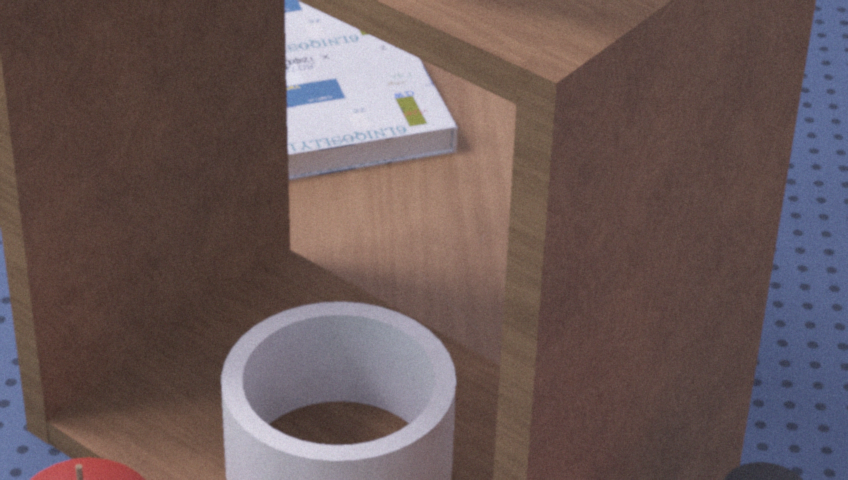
what is distance of point (426,28) to the camera
Use cm. Answer in a sentence.
It's 60.5cm away.
How far is point (140,461) from me, looking through this camera? Use cm. Tell me briefly.
Close to 85.5cm.
From the camera, how far is point (769,479)? Use cm. Tell me briefly.
70.6cm or so.
Tell me how far into the scene point (579,228) sits, measured from the camera. Use cm. Tell me briefly.
63.1cm.
I'd like the distance from the camera to point (371,396). Use cm. Tell me briefly.
Looks like 88.1cm.
Point (488,294) or point (645,274), farther from camera? Answer in a sentence.
I think point (488,294).
